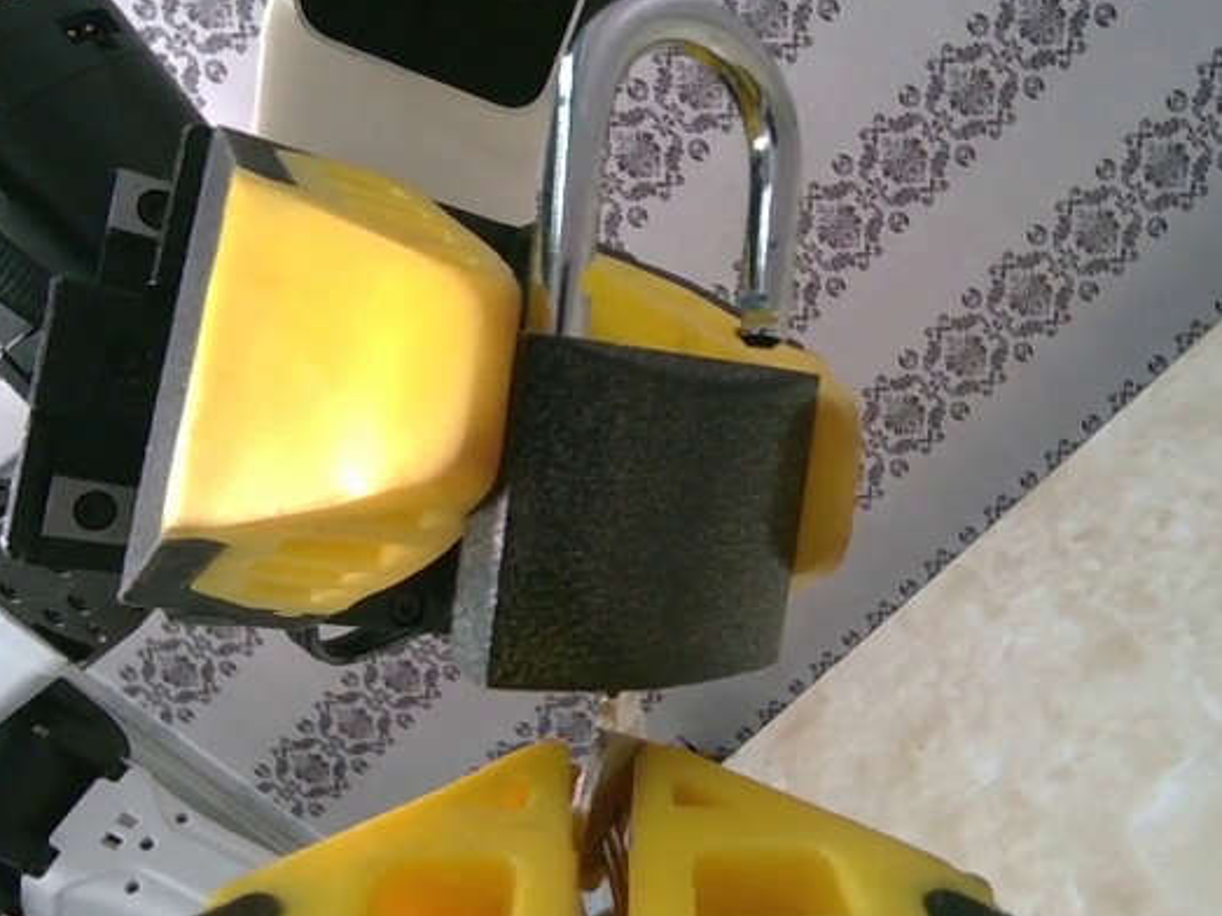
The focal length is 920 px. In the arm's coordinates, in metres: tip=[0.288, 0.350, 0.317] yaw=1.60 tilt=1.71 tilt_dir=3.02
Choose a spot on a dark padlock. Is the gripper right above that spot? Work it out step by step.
Dark padlock: at (629, 538)
Going straight down, the gripper lands at: (597, 796)
Gap right in the picture: about 0.025 m
Gap up in the picture: about -0.012 m, after correcting for the viewing angle (in raw pixels, the point is above the landing spot)
Picture right, in the arm's axes = (cos(yaw), sin(yaw)) = (cos(1.60), sin(1.60)) = (-0.029, 1.000)
Picture up, in the arm's axes = (-sin(yaw), cos(yaw)) = (-1.000, -0.029)
Move = gap right * picture right + gap up * picture up = 0.025 * (-0.029, 1.000) + (-0.012) * (-1.000, -0.029) = (0.011, 0.025) m
Goal = tip + move = (0.288, 0.350) + (0.011, 0.025) = (0.299, 0.375) m
Length of the move = sqrt(0.011^2 + 0.025^2) = 0.027 m
Lined up (within 0.02 m)? 0.027 >= 0.02, so no
